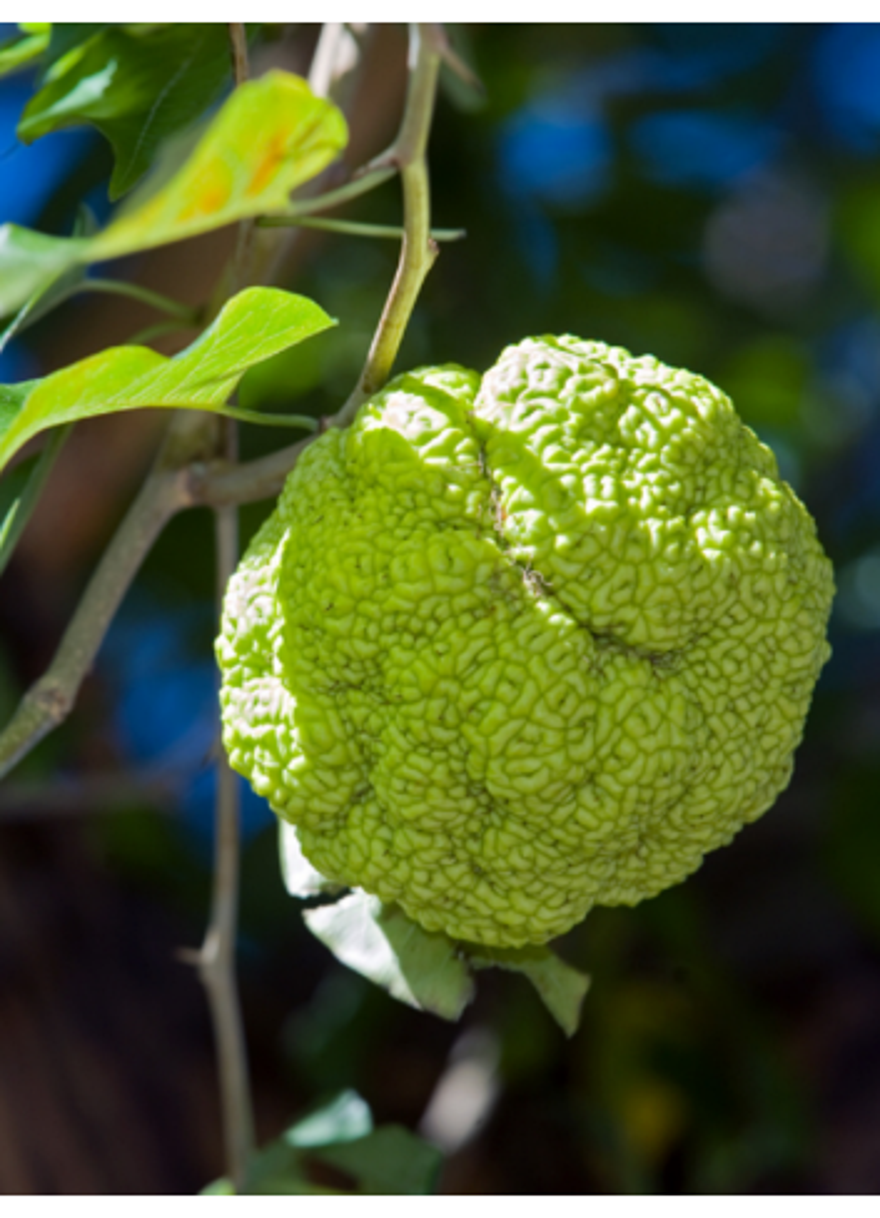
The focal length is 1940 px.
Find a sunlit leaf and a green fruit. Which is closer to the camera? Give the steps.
Sunlit leaf: at (133, 90), depth ≈ 40.4 cm
Green fruit: at (527, 641), depth ≈ 34.5 cm
Depths: 34.5 < 40.4
Closer: green fruit
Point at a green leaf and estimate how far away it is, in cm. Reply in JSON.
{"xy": [345, 1154], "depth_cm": 48.0}
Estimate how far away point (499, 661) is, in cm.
34.5
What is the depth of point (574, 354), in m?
0.360
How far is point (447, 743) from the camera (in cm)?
34.9
